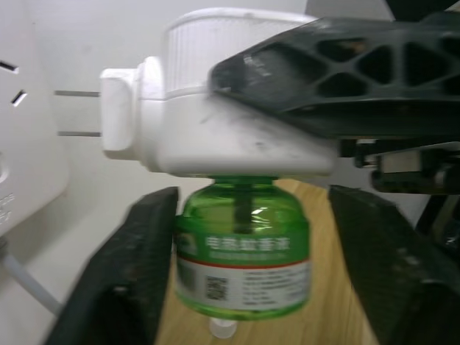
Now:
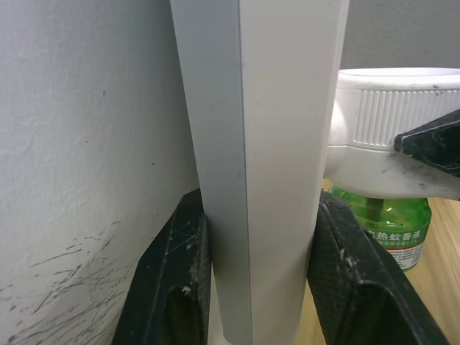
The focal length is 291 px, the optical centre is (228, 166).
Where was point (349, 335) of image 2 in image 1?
on the gripper
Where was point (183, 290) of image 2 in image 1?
on the gripper
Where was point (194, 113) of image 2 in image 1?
out of view
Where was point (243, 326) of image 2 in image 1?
out of view
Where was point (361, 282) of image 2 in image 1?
on the gripper
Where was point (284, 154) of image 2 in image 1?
out of view
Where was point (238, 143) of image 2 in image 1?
out of view
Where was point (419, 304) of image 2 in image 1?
on the gripper
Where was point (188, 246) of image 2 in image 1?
on the gripper
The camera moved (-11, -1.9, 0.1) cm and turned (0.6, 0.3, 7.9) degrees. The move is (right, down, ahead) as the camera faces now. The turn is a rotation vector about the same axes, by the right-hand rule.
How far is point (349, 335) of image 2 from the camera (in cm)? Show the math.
Same point in image 1: it moves with the camera, so can't triangulate
Estimated depth ≈ 6.2 cm
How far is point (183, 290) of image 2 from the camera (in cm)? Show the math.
Same point in image 1: it moves with the camera, so can't triangulate
Estimated depth ≈ 5.8 cm
